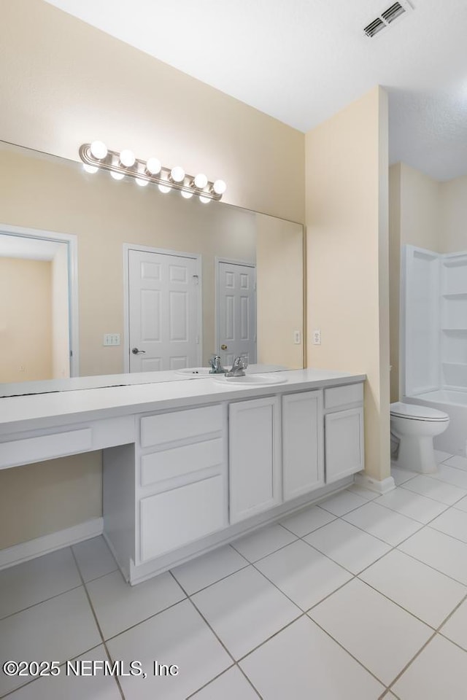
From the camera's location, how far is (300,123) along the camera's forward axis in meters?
2.59

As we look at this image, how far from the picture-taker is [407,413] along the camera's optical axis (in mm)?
2656

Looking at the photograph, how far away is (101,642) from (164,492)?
1.70 feet

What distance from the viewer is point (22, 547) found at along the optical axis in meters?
1.63

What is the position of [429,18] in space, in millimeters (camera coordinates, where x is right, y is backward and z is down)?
(962, -1709, -1629)

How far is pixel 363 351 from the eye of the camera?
7.77ft

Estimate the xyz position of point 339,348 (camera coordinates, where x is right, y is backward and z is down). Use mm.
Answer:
(766, -2512, -8)

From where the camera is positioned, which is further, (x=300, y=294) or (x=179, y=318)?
(x=300, y=294)

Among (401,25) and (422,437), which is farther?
(422,437)

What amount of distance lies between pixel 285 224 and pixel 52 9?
1711 millimetres

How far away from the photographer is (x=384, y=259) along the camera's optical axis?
7.48 ft

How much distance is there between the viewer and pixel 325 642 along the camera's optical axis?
120cm

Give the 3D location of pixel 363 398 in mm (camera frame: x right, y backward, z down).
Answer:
(886, -2367, 330)

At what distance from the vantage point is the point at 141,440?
142cm

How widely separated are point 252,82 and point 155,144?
0.78 m

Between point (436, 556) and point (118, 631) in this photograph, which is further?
point (436, 556)

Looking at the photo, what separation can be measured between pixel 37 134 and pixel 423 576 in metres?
2.65

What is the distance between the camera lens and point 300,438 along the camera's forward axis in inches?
78.2

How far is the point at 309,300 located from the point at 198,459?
163 cm

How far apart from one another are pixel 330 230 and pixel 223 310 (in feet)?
3.41

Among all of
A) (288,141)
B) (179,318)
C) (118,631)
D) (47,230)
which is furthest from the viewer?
(288,141)

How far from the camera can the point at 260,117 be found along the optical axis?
2432 millimetres

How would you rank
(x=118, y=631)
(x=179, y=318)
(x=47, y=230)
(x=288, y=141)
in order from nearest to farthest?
(x=118, y=631), (x=47, y=230), (x=179, y=318), (x=288, y=141)
